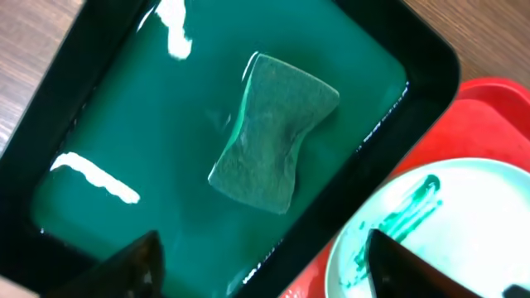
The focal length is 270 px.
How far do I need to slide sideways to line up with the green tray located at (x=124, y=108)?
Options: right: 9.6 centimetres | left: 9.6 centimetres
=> left: 9.6 centimetres
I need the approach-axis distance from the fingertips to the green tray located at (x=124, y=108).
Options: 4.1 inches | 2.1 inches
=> 4.1 inches
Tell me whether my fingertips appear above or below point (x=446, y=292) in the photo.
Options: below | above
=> above
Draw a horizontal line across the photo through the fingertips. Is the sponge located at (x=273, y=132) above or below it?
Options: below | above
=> above
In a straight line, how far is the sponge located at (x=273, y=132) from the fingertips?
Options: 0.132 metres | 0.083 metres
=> 0.083 metres
